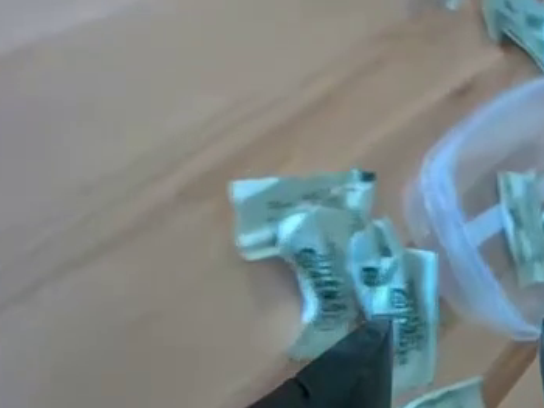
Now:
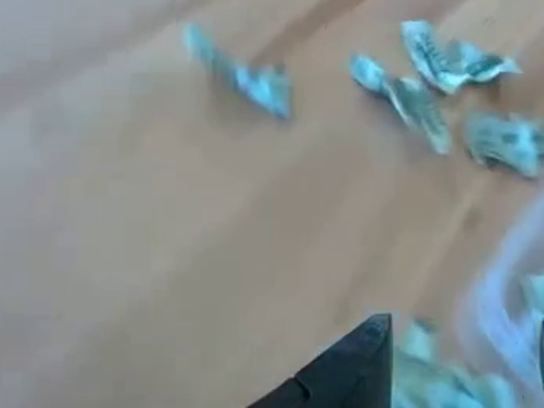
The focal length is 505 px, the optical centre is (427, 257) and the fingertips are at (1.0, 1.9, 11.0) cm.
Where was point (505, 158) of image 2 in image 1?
[524, 42]
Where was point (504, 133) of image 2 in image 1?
[530, 13]
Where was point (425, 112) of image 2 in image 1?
out of view
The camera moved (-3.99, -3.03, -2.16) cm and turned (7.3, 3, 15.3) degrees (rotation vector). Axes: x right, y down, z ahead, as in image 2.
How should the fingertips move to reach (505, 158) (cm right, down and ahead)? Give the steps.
Same point in image 1: (524, 42)
Lens distortion: small
With the camera's turn undone = (524, 42) rotated by (-7.3, -3, -15.3) degrees = (445, 101)
Shift in x = 445 − 505 = -60 px
Pixels from centre = 445 − 427 = 18 px
Depth = (focal length × move right − pixels from centre × move ahead) / shift = (505 × (-3.99) − 18 × (-2.16)) / (-60) = (-2014.95 − (-38.88)) / (-60) = -1976.07 / (-60) = 32.9 cm
Right of the camera = (x − centre x) × depth / focal length = (505 − 427) × 32.9 / 505 = 5.1 cm
Down from the camera = (y − centre y) × depth / focal length = (158 − 257) × 32.9 / 505 = -6.4 cm
From the fingertips = (right, down, depth) − fingertips = (5.1, -6.4, 32.9) − (1.0, 1.9, 11.0) = (4.1, -8.3, 21.9) cm
Would closing now pinch that exact spot? no
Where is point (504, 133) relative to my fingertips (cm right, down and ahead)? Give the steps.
Same point in image 1: (530, 13)
Lens distortion: small
With the camera's turn undone = (530, 13) rotated by (-7.3, -3, -15.3) degrees = (443, 75)
Shift in x = 443 − 504 = -61 px
Pixels from centre = 443 − 427 = 16 px
Depth = (focal length × move right − pixels from centre × move ahead) / shift = (505 × (-3.99) − 16 × (-2.16)) / (-61) = (-2014.95 − (-34.56)) / (-61) = -1980.39 / (-61) = 32.5 cm
Right of the camera = (x − centre x) × depth / focal length = (504 − 427) × 32.5 / 505 = 5.0 cm
Down from the camera = (y − centre y) × depth / focal length = (133 − 257) × 32.5 / 505 = -8.0 cm
From the fingertips = (right, down, depth) − fingertips = (5.0, -8.0, 32.5) − (1.0, 1.9, 11.0) = (4.0, -9.9, 21.5) cm
Would closing now pinch that exact spot? no
